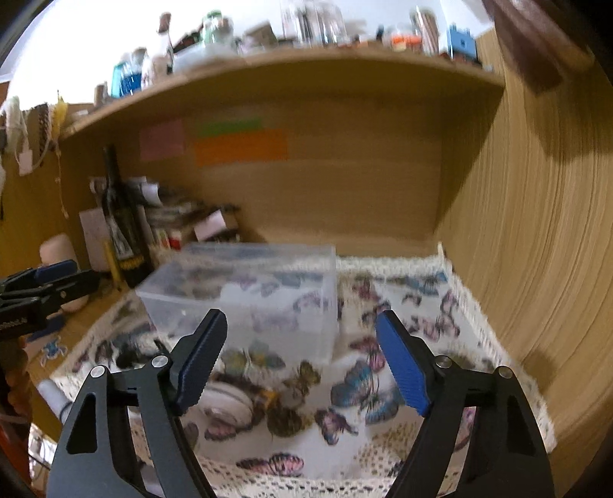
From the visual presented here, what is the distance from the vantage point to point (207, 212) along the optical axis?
0.441m

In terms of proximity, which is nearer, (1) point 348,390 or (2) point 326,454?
(2) point 326,454

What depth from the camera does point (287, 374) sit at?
9.42 inches

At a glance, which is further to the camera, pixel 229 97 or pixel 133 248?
pixel 133 248

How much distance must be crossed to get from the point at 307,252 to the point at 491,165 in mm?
310

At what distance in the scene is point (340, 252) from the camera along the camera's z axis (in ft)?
1.676

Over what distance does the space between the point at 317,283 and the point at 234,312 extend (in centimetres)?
19.3

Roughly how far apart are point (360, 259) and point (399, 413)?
0.301m

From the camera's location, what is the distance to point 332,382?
0.742ft

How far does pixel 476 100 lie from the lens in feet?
0.723

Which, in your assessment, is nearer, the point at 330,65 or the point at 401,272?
the point at 330,65

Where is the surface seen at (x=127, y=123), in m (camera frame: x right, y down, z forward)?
(-0.359, -0.272, 0.334)

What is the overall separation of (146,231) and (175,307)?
9.65 inches

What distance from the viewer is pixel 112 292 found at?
1.254ft

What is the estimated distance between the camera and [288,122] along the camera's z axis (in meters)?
0.405

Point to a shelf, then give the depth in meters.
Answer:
(291, 65), 0.207 meters

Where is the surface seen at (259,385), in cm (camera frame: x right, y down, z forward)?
(-4.5, 14.1, 22.4)

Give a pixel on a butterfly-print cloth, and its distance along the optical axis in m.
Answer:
[414,318], 0.305 m

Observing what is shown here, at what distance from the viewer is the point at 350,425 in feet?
0.577

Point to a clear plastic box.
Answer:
(249,291)
